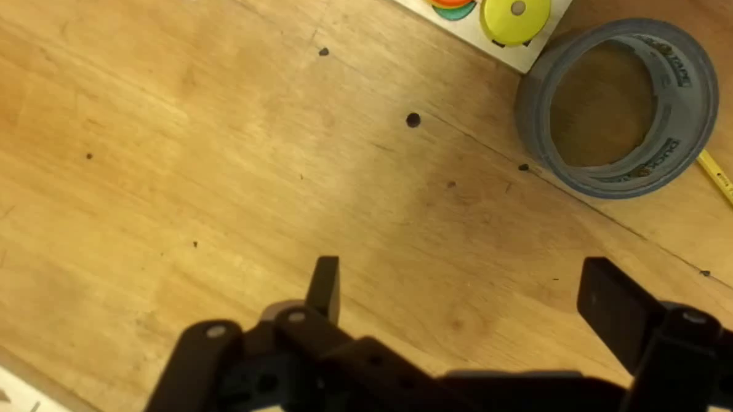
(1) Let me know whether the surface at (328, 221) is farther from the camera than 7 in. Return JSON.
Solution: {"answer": true}
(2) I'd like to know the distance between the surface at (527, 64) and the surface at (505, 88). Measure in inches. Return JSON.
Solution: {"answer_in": 0.8}
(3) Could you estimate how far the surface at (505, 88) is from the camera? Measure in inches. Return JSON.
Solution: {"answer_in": 10.8}
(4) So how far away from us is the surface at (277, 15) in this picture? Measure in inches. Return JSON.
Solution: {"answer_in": 10.8}
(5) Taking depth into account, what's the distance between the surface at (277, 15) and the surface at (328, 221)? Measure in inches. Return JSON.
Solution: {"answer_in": 5.3}
